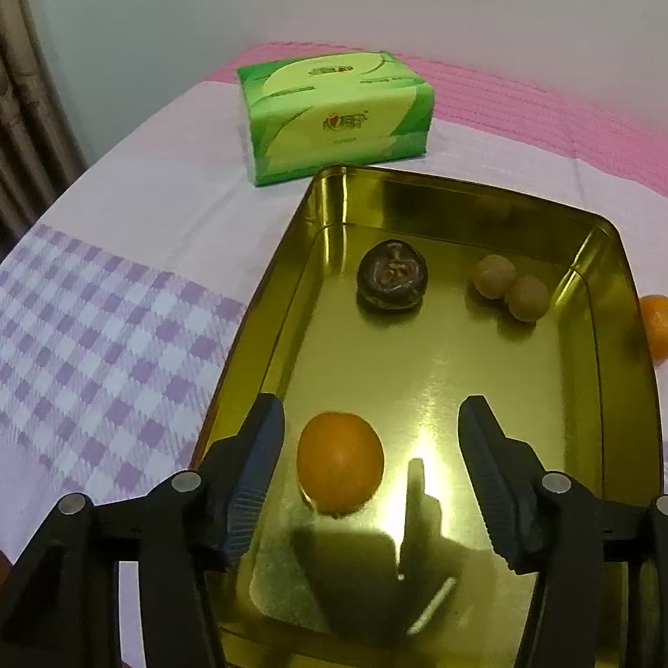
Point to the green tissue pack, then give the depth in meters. (x=334, y=115), 0.25 metres
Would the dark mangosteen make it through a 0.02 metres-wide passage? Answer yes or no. no
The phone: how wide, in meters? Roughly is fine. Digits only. no phone visible
